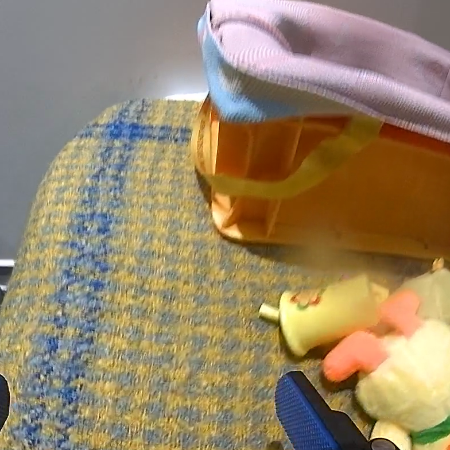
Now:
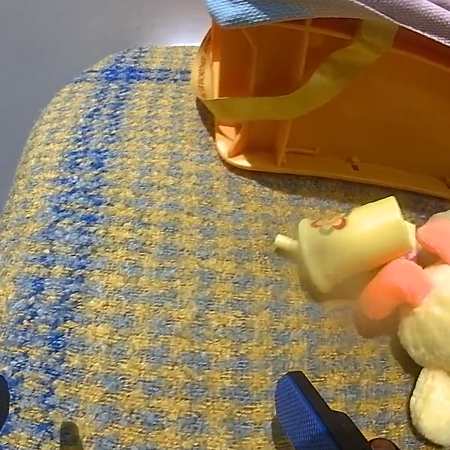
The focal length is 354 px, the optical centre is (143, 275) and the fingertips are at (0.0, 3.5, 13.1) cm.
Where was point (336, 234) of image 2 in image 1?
[310, 310]
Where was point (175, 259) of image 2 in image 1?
[172, 325]
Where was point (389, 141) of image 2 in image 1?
[371, 212]
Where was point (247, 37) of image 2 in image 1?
[245, 128]
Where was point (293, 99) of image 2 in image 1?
[283, 184]
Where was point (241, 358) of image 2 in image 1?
[226, 412]
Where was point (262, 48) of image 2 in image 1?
[258, 135]
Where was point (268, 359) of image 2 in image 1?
[249, 412]
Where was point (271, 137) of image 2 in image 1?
[262, 210]
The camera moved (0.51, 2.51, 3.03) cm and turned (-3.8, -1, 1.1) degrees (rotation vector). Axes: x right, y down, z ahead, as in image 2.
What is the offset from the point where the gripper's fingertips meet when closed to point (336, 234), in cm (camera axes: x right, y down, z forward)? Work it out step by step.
Match in image 1: (310, 310)
Lens distortion: too large to triangulate
Depth ≈ 15.4 cm
Right of the camera ≈ 9.4 cm
Down from the camera ≈ -2.0 cm
From the fingertips = (right, down, depth) − fingertips = (9.4, -2.0, 15.4) − (0.0, 3.5, 13.1) = (9.4, -5.5, 2.3) cm
Between the fingers? no
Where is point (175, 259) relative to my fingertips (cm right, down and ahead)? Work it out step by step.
Match in image 1: (172, 325)
Lens distortion: small
Corrected for the turn = (172, 325) rotated by (3.8, 1, -1.1) degrees = (179, 301)
Shift in y = 301 − 259 = 42 px
Pixels from centre = 301 − 275 = 26 px
Depth = (focal length × move down − pixels from centre × move ahead) / shift = (354 × 2.51 − 26 × 3.03) / 42 = (888.54 − 78.78) / 42 = 809.76 / 42 = 19.3 cm
Right of the camera = (x − centre x) × depth / focal length = (175 − 143) × 19.3 / 354 = 1.7 cm
Down from the camera = (y − centre y) × depth / focal length = (259 − 275) × 19.3 / 354 = -0.9 cm
From the fingertips = (right, down, depth) − fingertips = (1.7, -0.9, 19.3) − (0.0, 3.5, 13.1) = (1.7, -4.4, 6.2) cm
Between the fingers? no
